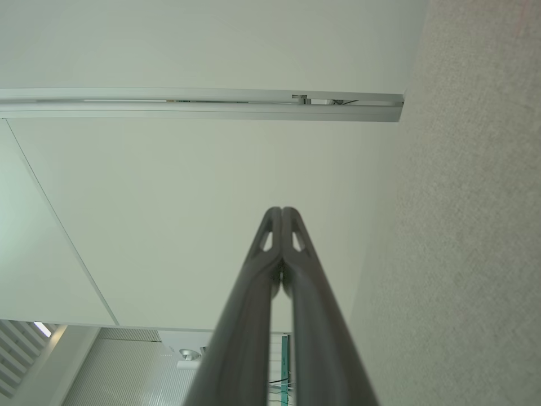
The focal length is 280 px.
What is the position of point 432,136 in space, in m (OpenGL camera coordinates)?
(0.158, 0.066, -0.259)

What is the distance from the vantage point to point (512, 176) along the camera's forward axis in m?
0.159

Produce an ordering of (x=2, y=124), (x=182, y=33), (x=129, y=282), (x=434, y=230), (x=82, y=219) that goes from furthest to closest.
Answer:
(x=129, y=282), (x=82, y=219), (x=2, y=124), (x=182, y=33), (x=434, y=230)

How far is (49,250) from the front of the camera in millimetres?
980

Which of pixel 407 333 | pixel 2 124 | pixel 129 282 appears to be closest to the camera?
pixel 407 333

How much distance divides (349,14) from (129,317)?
4.433 ft

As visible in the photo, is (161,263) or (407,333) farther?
(161,263)

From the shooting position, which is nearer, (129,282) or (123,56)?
(123,56)

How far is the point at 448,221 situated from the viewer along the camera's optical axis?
0.738 feet

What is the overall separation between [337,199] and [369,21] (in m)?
0.442

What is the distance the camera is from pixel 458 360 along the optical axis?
0.207m

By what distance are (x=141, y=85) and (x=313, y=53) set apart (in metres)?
0.401

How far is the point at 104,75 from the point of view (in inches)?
25.18

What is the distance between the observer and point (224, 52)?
59.5 cm

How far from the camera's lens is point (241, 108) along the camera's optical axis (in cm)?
66.1

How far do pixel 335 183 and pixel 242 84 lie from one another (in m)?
0.352

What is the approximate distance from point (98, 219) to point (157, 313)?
51.5 cm

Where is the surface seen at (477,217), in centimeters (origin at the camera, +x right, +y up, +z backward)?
(15.0, -1.0, -18.9)

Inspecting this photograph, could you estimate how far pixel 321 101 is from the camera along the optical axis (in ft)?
2.116

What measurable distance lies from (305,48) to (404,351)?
57.6 cm

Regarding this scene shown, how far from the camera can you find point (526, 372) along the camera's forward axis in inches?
5.75

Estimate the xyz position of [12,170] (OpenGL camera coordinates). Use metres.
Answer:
(-0.739, 0.093, -0.800)

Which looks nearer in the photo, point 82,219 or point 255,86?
point 255,86
